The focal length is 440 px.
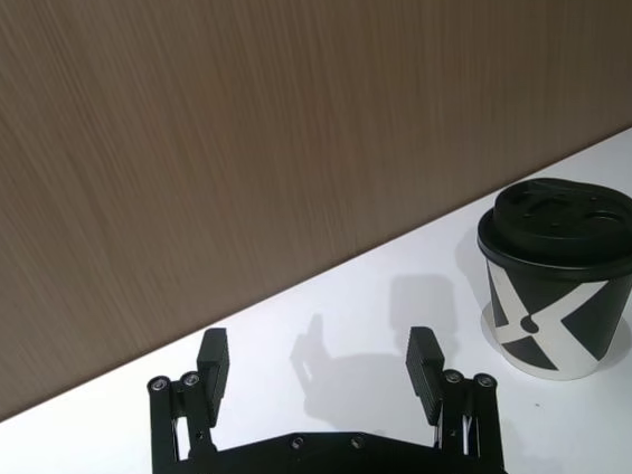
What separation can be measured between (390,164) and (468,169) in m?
0.105

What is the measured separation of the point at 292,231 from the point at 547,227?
22.7cm

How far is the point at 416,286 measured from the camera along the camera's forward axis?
0.393m

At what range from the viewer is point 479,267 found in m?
0.399

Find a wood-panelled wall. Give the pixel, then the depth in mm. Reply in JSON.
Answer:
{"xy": [226, 128], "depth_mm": 344}

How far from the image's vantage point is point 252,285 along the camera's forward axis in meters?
0.409

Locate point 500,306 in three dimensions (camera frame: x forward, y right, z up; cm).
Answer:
(26.8, 11.2, -4.2)

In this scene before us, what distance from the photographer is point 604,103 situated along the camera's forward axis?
554 mm

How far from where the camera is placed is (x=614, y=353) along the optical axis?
28.5 cm

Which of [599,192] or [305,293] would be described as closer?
[599,192]

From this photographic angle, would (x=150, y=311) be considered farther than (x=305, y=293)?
No

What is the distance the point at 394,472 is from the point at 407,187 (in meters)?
0.381

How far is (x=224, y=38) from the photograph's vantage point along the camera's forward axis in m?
0.320

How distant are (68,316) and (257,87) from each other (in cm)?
23.3

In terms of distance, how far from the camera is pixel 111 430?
31.6 centimetres

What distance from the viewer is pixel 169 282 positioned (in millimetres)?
368

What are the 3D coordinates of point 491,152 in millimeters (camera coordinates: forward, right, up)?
(494, 193, 93)

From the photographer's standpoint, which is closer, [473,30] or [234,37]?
[234,37]
